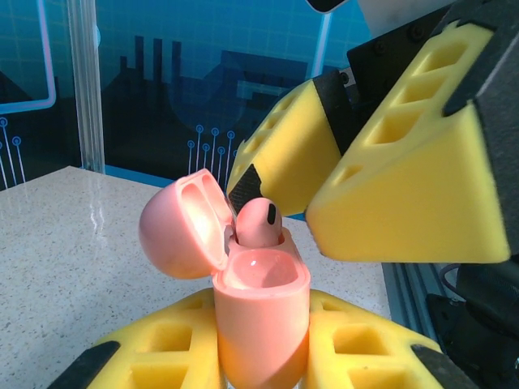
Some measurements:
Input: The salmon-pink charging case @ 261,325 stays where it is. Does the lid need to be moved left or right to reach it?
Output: right
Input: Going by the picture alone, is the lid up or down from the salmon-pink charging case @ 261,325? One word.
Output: up
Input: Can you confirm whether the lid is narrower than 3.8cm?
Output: yes
